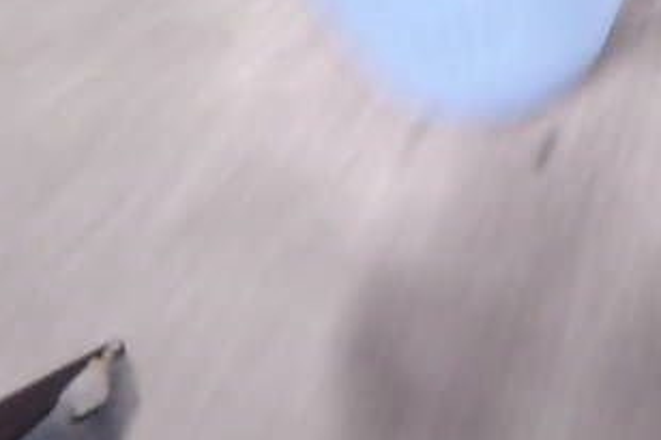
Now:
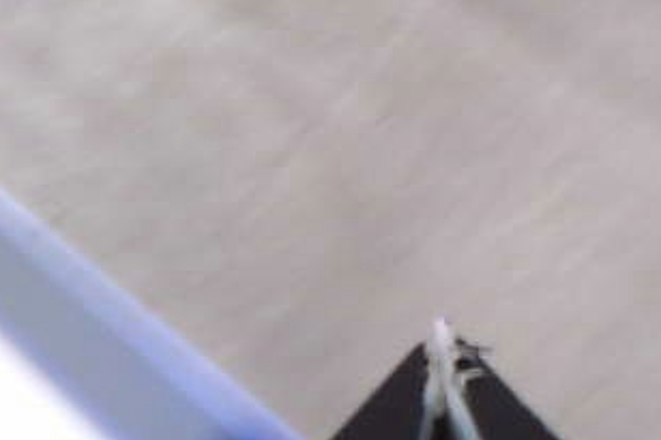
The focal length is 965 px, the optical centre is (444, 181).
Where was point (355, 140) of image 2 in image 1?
out of view
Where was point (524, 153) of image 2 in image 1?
out of view
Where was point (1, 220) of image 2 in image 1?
out of view
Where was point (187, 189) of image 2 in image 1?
out of view
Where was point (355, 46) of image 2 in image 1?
out of view
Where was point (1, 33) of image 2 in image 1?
out of view
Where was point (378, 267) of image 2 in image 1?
out of view
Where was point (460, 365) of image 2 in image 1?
on the gripper
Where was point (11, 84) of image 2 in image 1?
out of view
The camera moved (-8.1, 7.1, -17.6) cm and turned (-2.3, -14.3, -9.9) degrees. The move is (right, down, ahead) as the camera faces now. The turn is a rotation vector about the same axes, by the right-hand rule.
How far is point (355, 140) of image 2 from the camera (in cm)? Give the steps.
In image 1: out of view, so can't triangulate
Depth ≈ 38.8 cm
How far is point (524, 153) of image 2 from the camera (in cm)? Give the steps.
In image 1: out of view, so can't triangulate
Depth ≈ 36.7 cm
